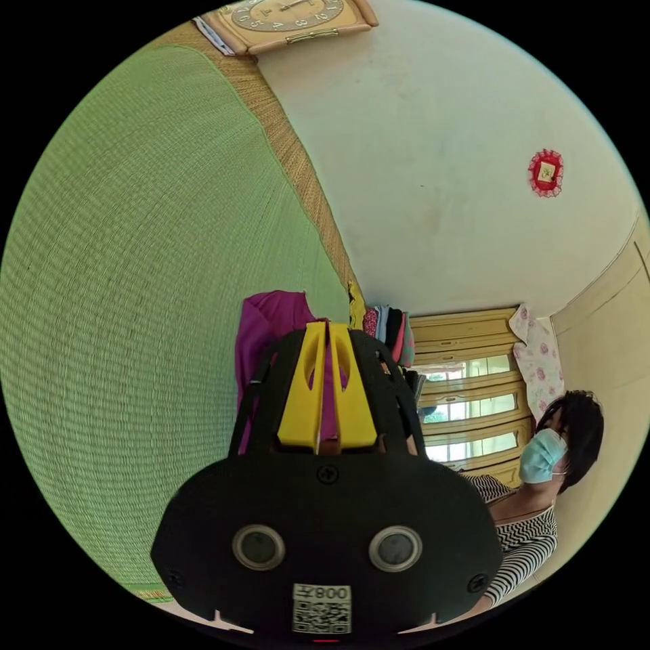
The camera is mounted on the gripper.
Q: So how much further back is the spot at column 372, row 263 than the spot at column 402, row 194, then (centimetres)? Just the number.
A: 46.8
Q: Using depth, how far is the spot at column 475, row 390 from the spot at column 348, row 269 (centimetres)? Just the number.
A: 163.8
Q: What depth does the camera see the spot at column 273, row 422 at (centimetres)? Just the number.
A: 6.7
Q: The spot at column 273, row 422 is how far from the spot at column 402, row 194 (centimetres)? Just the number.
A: 95.7
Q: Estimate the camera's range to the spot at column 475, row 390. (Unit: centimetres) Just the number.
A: 145.9
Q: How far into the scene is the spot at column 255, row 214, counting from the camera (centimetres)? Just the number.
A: 29.4
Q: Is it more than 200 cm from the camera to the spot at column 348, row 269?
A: no
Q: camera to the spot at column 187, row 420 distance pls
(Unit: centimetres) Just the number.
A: 16.1
